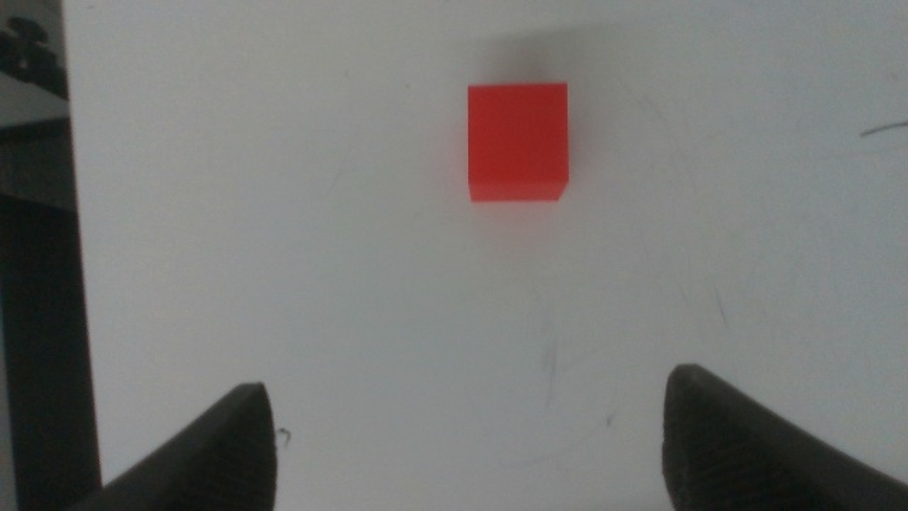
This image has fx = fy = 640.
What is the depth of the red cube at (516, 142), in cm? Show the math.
Actual span ≈ 4.7 cm
Opposite edges: (466, 143), (567, 141)
Apparent span = √((567 - 466)² + (143 - 141)²) = 101 px
Depth = focal length × actual span / apparent span = 640 × 4.7 / 101 = 29.8 cm
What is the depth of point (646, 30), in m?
0.355
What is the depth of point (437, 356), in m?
0.344
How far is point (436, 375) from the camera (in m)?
0.343
